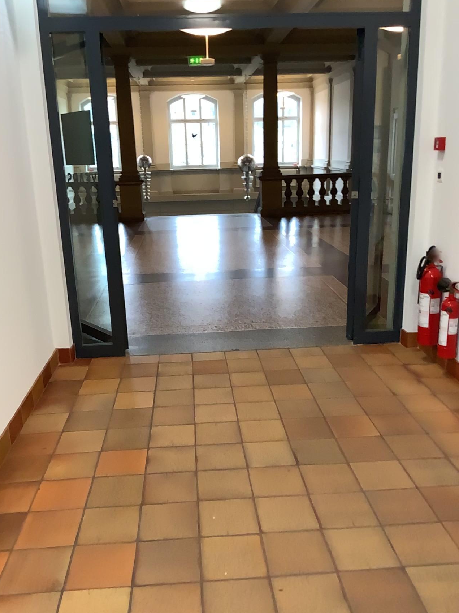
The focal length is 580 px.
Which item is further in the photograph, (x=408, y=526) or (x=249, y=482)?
(x=249, y=482)

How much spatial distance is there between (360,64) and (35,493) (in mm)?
3384

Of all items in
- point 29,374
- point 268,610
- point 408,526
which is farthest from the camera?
point 29,374

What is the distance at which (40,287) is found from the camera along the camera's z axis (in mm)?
3920

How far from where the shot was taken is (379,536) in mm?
2327

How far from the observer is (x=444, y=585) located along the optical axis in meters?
2.07

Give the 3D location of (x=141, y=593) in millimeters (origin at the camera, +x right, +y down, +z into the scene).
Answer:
(-316, 1024, 2051)

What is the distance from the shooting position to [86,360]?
4.26 m

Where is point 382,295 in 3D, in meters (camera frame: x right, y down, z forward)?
(1.19, -0.09, 4.48)

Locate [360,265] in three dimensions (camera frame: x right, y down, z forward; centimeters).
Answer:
(100, -31, 439)

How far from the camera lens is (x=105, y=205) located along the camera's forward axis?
4277 millimetres

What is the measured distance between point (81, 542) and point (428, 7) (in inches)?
151

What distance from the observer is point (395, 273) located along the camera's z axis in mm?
4468

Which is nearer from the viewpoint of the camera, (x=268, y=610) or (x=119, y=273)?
(x=268, y=610)

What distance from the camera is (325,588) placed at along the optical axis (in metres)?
2.06

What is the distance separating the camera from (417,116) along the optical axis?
4.08 metres

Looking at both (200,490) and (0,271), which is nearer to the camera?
(200,490)

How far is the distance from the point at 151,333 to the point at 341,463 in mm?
2382

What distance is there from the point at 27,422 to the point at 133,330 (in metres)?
1.68

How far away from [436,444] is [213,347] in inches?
78.9

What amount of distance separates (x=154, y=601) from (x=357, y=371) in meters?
2.40

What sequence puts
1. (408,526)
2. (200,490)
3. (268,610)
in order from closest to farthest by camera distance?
(268,610)
(408,526)
(200,490)

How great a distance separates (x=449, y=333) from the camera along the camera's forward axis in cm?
383
